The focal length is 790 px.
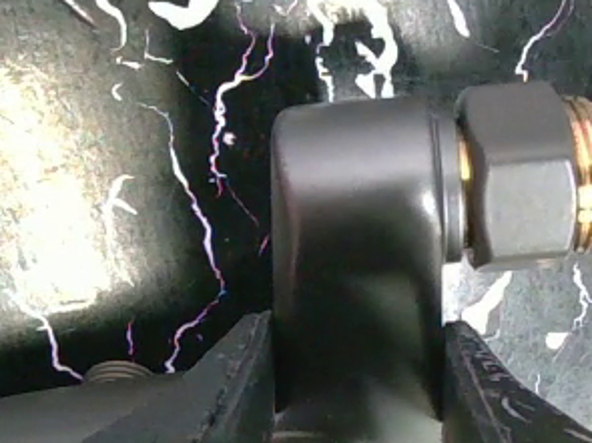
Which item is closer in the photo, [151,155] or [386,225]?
[386,225]

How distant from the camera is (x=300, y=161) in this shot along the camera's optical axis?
11.5cm

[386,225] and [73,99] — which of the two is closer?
[386,225]

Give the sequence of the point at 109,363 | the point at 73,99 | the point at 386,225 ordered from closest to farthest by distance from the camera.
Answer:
the point at 386,225, the point at 73,99, the point at 109,363

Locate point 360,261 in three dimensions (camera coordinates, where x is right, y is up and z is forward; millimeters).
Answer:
(10, -6, 119)

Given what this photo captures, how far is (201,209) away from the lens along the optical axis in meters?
0.191

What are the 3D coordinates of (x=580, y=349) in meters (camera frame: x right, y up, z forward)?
(0.082, -0.037, 0.219)

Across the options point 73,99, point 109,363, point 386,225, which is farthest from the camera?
point 109,363

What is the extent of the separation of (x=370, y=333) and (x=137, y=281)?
0.085 m

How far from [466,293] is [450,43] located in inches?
2.63

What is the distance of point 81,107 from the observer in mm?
180

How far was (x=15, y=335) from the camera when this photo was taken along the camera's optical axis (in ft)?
0.637

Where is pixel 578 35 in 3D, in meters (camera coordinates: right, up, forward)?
(0.070, 0.047, 0.190)

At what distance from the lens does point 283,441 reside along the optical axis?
0.454 feet

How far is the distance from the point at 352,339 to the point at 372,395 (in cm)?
1.3

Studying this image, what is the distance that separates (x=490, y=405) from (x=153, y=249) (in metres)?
0.113

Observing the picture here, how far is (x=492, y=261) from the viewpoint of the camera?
0.377 feet

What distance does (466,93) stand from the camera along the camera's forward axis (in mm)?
117

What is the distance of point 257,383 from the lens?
4.71 inches

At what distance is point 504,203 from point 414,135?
0.054 ft

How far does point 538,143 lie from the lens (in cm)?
11.0

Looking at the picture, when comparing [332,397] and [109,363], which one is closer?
[332,397]

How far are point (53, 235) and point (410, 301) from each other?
0.328ft
